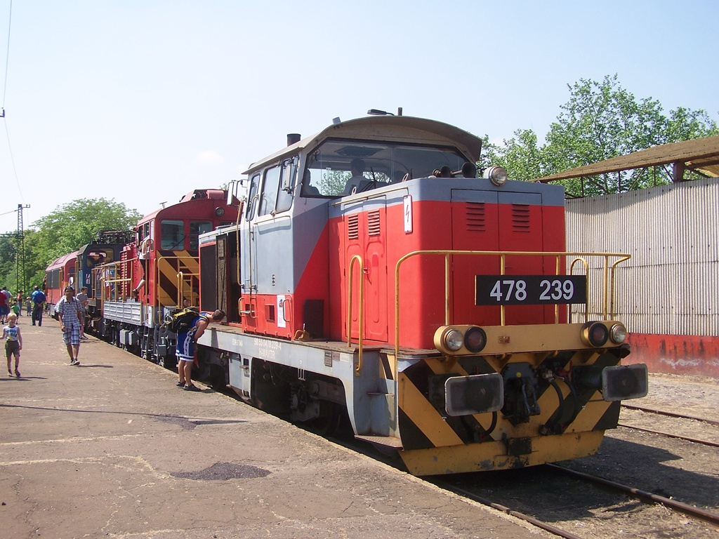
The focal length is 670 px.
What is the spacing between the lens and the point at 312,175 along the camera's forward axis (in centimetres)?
712

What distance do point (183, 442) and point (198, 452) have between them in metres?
0.47

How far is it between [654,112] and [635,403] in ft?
89.1

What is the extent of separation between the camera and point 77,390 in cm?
1025

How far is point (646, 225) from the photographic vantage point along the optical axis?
13703 millimetres

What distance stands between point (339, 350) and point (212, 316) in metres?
4.39

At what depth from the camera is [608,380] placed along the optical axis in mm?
5797

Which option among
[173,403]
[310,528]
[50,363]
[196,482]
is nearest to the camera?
[310,528]

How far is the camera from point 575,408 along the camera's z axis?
594 centimetres

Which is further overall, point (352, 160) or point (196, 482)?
point (352, 160)

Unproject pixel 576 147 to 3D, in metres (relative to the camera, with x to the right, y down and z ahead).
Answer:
(10.51, -5.89, 32.31)

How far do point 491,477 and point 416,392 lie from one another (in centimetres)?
147

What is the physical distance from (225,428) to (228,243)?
3118 millimetres

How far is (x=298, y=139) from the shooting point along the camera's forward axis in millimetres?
7926

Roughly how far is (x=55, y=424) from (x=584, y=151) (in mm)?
28925

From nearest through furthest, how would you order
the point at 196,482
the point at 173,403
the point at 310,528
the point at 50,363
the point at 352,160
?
the point at 310,528 < the point at 196,482 < the point at 352,160 < the point at 173,403 < the point at 50,363

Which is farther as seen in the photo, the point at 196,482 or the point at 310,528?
the point at 196,482

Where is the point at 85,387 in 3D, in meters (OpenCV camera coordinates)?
(-4.33, 1.87, 10.55)

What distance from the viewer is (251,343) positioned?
8203 millimetres

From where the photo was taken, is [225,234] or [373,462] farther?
[225,234]

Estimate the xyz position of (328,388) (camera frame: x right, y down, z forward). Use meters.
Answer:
(-0.33, 1.25, 7.04)

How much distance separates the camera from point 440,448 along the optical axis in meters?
5.62

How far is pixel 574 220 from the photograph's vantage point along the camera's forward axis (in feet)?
51.0
